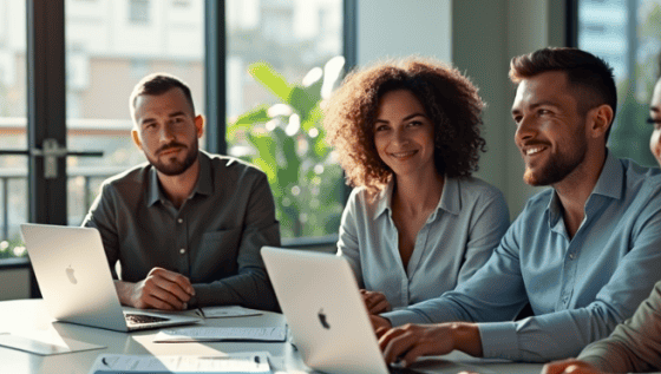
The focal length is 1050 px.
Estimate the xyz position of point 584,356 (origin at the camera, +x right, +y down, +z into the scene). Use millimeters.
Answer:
(470, 314, 1937)

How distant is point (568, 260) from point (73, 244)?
3.83 ft

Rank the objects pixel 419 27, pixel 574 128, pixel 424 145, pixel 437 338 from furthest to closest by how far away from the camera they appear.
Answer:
pixel 419 27, pixel 424 145, pixel 574 128, pixel 437 338

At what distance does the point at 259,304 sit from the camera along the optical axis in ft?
10.1

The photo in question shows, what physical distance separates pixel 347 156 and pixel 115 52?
2.24 metres

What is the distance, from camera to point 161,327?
256 cm

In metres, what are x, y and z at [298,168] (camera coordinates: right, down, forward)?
(-0.17, -0.10, 5.50)

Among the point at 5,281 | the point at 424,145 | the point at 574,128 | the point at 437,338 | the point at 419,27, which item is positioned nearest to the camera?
the point at 437,338

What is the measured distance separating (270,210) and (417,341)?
145 centimetres

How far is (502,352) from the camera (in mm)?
2117

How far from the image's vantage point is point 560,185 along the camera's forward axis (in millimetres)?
2573

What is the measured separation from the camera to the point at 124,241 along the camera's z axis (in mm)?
3373

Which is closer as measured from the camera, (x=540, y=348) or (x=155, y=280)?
(x=540, y=348)

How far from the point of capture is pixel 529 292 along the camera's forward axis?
2598 millimetres

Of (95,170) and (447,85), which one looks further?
(95,170)

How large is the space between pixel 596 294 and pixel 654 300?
391 mm

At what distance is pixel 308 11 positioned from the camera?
19.0ft

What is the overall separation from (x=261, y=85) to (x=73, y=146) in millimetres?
1158

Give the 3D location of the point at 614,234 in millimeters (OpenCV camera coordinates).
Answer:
(647, 108, 2393)

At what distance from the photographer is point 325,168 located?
224 inches

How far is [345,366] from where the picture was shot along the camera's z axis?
1.92 m

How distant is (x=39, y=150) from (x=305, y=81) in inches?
59.8

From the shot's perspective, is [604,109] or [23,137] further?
[23,137]
